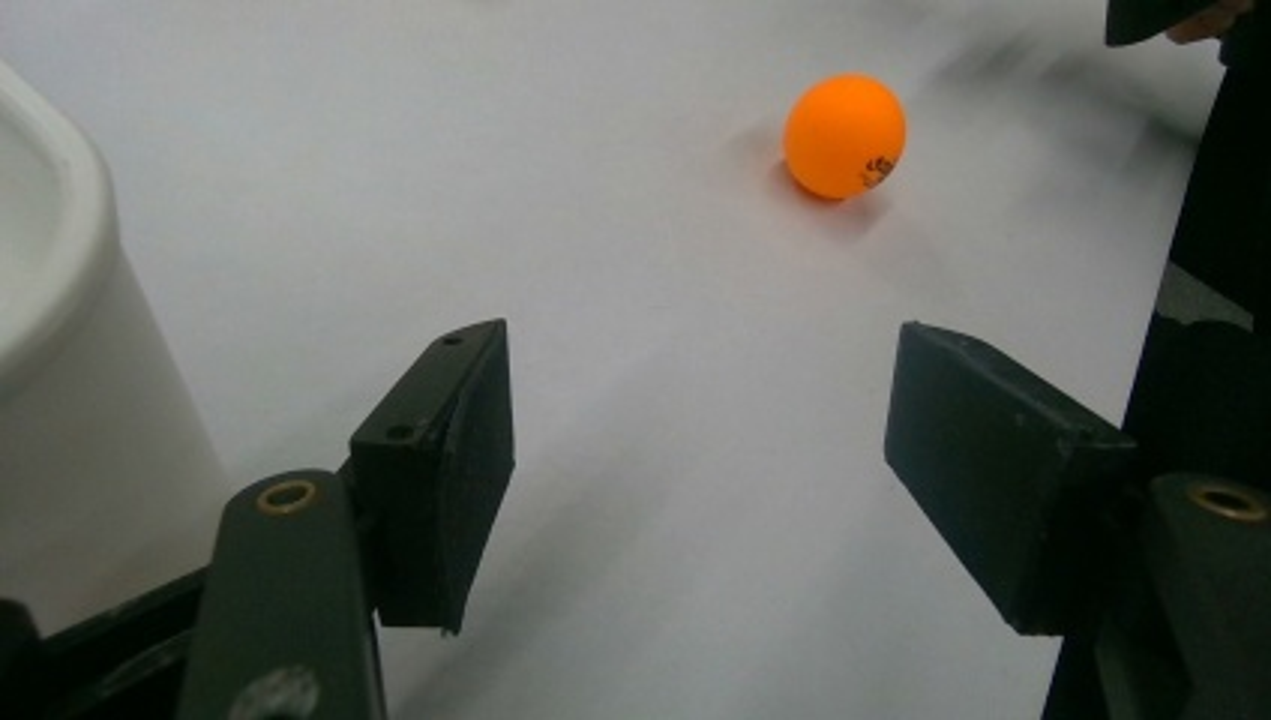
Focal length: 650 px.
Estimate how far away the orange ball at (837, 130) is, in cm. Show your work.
Actual size ≈ 3.8 cm
Opposite edges: (803, 96), (883, 176)
Apparent size = √((883 - 803)² + (176 - 96)²) = 113 px
Distance = focal length × actual size / apparent size = 650 × 3.8 / 113 = 21.9 cm
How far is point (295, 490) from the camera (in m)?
0.070
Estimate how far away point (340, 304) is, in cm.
16.5
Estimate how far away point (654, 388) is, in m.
0.172
